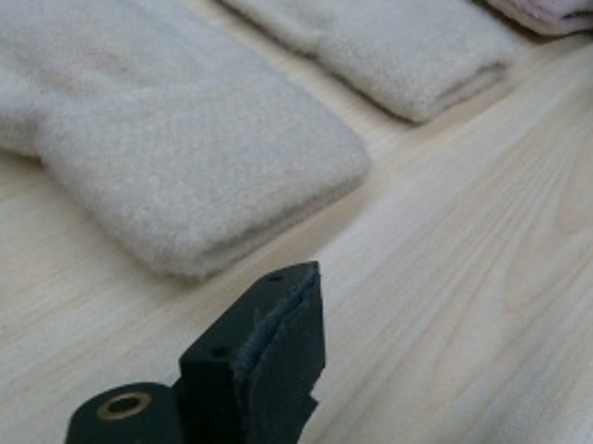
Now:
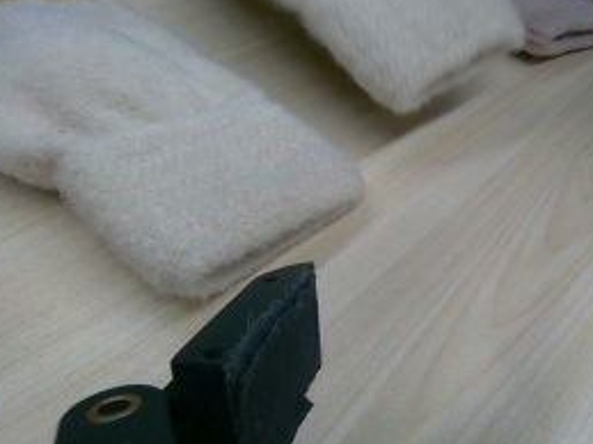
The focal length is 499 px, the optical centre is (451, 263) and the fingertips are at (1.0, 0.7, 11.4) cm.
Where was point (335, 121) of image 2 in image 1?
[337, 93]
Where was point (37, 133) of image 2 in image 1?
[16, 93]
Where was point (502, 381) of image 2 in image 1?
[515, 368]
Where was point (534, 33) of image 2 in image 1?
[543, 11]
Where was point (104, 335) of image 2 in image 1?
[91, 315]
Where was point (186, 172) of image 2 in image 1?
[182, 141]
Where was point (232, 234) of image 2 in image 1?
[232, 208]
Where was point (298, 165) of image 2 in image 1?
[302, 138]
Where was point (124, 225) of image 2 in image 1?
[115, 196]
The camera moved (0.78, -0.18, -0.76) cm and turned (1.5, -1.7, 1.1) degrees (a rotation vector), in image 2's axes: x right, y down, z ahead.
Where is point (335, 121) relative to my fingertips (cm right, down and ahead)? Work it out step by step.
In image 1: (337, 93)
Lens distortion: small
Corrected for the turn = (337, 93) rotated by (-1.5, 1.7, -1.1) degrees = (350, 111)
Disparity in x = 350 - 335 = 15 px
Pixels from centre = 350 - 451 = -101 px
Depth = (focal length * move right - pixels from centre * move ahead) / disparity = (499 * 0.78 - (-101) * (-0.76)) / 15 = (389.22 - 76.76) / 15 = 312.46 / 15 = 20.8 cm
Right of the camera = (x - centre x) * depth / focal length = (335 - 451) * 20.8 / 499 = -4.8 cm
Down from the camera = (y - centre y) * depth / focal length = (121 - 263) * 20.8 / 499 = -5.9 cm
Offset = (right, down, depth) - fingertips = (-4.8, -5.9, 20.8) - (1.0, 0.7, 11.4) = (-5.8, -6.6, 9.4) cm
Is that point where the fingertips would close? no
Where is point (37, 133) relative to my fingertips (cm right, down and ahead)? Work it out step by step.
In image 1: (16, 93)
Lens distortion: small
Corrected for the turn = (16, 93) rotated by (-1.5, 1.7, -1.1) degrees = (42, 119)
Disparity in y = 119 - 133 = -14 px
Pixels from centre = 119 - 263 = -144 px
Depth = (focal length * move down - pixels from centre * move ahead) / disparity = (499 * (-0.18) - (-144) * (-0.76)) / (-14) = (-89.82 - 109.44) / (-14) = -199.26 / (-14) = 14.2 cm
Right of the camera = (x - centre x) * depth / focal length = (37 - 451) * 14.2 / 499 = -11.8 cm
Down from the camera = (y - centre y) * depth / focal length = (133 - 263) * 14.2 / 499 = -3.7 cm
Offset = (right, down, depth) - fingertips = (-11.8, -3.7, 14.2) - (1.0, 0.7, 11.4) = (-12.8, -4.4, 2.8) cm
Is that point where the fingertips would close? no
